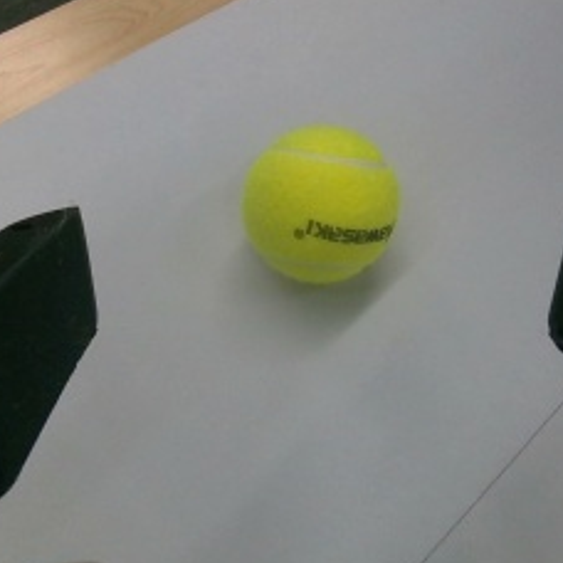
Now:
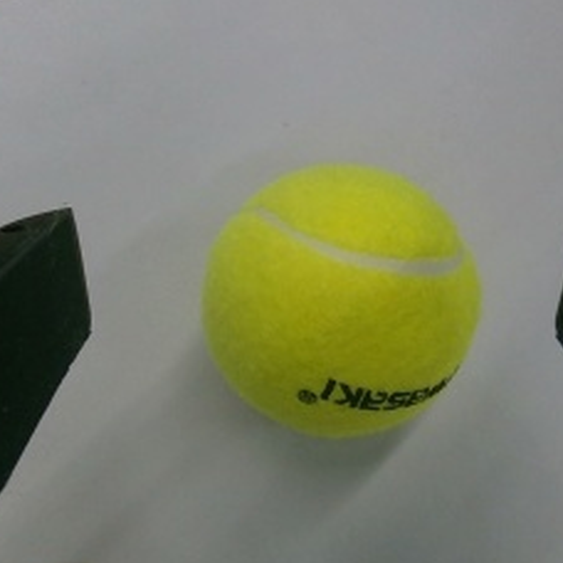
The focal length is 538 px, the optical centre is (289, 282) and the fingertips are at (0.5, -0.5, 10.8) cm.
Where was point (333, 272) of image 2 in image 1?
[309, 165]
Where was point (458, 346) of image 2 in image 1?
[383, 210]
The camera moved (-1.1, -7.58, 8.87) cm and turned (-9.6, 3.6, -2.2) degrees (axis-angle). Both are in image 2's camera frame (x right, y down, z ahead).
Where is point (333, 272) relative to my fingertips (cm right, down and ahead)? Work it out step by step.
Match in image 1: (309, 165)
Lens distortion: small
Corrected for the turn = (309, 165) rotated by (9.6, -3.6, 2.2) degrees = (282, 66)
Shift in y = 66 - 272 = -206 px
Pixels from centre = 66 - 282 = -216 px
Depth = (focal length · move down - pixels from centre · move ahead) / shift = (538 · (-7.58) - (-216) · 8.87) / (-206) = (-4078.04 - (-1915.92)) / (-206) = -2162.12 / (-206) = 10.5 cm
Right of the camera = (x - centre x) · depth / focal length = (333 - 289) · 10.5 / 538 = 0.9 cm
Down from the camera = (y - centre y) · depth / focal length = (272 - 282) · 10.5 / 538 = -0.2 cm
From the fingertips = (right, down, depth) - fingertips = (0.9, -0.2, 10.5) - (0.5, -0.5, 10.8) = (0.4, 0.3, -0.3) cm
Would closing now pinch that exact spot? yes
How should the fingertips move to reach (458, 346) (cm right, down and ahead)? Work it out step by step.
Match in image 1: (383, 210)
Lens distortion: small
Corrected for the turn = (383, 210) rotated by (9.6, -3.6, 2.2) degrees = (356, 120)
Shift in y = 120 - 346 = -226 px
Pixels from centre = 120 - 282 = -162 px
Depth = (focal length · move down - pixels from centre · move ahead) / shift = (538 · (-7.58) - (-162) · 8.87) / (-226) = (-4078.04 - (-1436.94)) / (-226) = -2641.1 / (-226) = 11.7 cm
Right of the camera = (x - centre x) · depth / focal length = (458 - 289) · 11.7 / 538 = 3.7 cm
Down from the camera = (y - centre y) · depth / focal length = (346 - 282) · 11.7 / 538 = 1.4 cm
From the fingertips = (right, down, depth) - fingertips = (3.7, 1.4, 11.7) - (0.5, -0.5, 10.8) = (3.2, 1.9, 0.9) cm
Would closing now pinch that exact spot? no
